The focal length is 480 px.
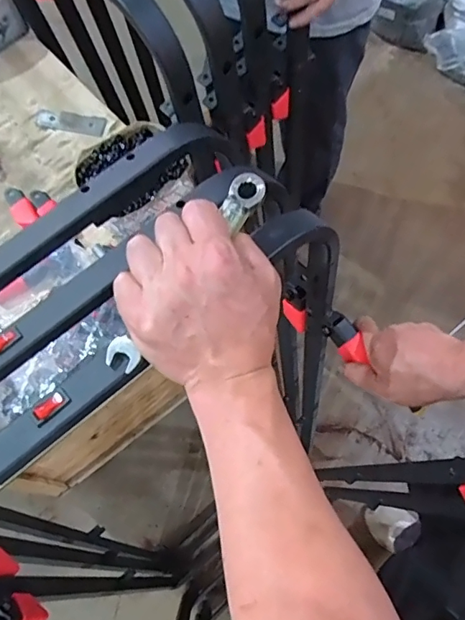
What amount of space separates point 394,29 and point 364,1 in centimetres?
125.5

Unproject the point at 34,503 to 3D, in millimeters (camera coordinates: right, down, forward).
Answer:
(-561, 550, 1303)

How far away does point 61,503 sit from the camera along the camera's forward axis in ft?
4.27

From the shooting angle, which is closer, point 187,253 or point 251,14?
point 187,253

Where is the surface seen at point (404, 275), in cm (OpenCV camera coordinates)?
(55.4, -10.3, 157.6)

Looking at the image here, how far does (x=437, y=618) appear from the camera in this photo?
0.58 meters

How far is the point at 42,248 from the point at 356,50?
2.891 ft

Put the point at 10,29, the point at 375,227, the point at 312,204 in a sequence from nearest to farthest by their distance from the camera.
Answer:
the point at 10,29 < the point at 312,204 < the point at 375,227

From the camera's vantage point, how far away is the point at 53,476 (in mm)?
1161

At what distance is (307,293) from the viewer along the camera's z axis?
1.824ft

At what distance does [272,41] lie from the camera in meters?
0.70

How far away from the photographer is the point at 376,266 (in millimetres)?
1589

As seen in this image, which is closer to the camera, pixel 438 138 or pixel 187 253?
pixel 187 253

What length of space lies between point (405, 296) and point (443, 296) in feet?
0.37

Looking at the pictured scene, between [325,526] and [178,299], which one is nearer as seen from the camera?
[325,526]

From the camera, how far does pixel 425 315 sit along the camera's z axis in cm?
150.7

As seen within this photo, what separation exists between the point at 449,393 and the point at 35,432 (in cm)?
38.9

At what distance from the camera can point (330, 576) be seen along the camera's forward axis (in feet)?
0.80

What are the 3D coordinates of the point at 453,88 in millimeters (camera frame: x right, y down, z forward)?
(837, -823, 1951)

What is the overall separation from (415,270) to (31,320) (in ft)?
4.67

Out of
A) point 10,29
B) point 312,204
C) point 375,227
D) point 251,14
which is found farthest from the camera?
point 375,227

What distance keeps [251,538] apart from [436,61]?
2162 millimetres

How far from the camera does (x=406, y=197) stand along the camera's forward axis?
1.71 meters
